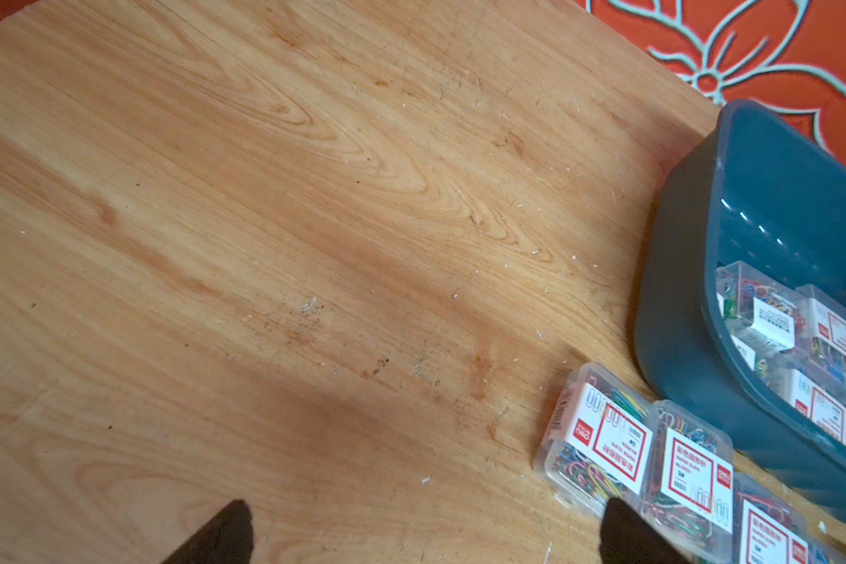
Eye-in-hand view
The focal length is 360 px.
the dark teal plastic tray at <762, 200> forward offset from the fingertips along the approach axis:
269 millimetres
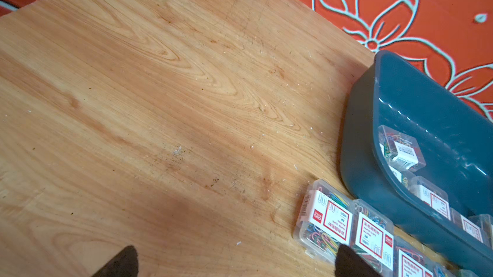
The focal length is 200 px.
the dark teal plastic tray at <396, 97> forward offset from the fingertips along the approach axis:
288 millimetres
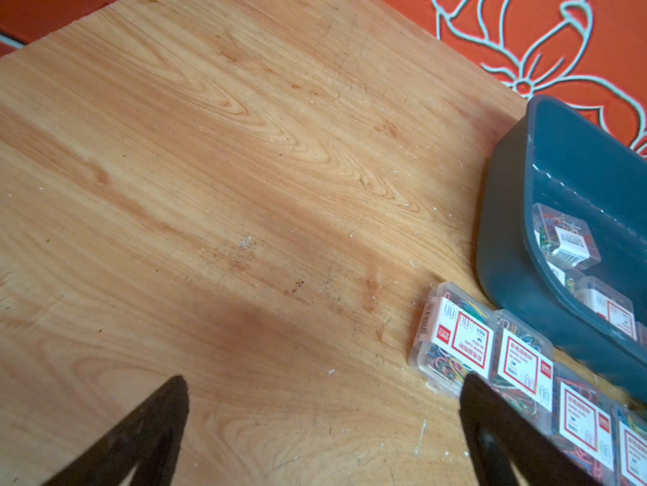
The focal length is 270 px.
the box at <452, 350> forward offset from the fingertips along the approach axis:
74 millimetres
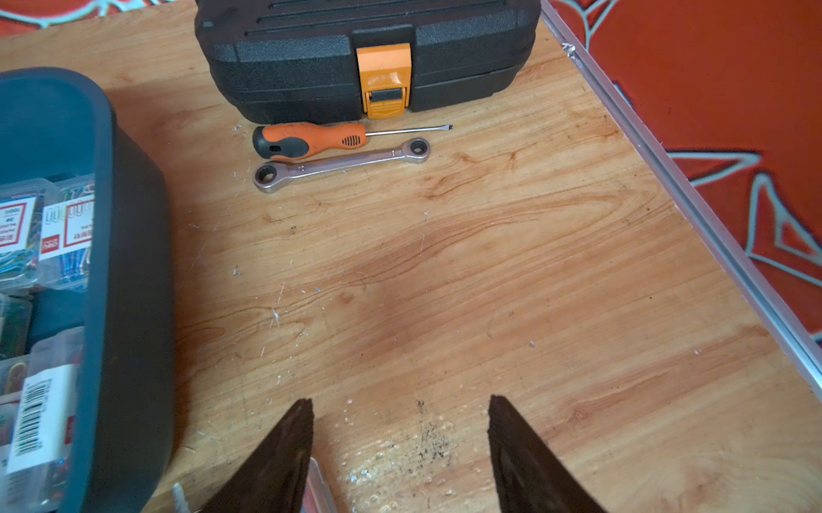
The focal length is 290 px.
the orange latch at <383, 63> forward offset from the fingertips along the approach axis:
167 millimetres
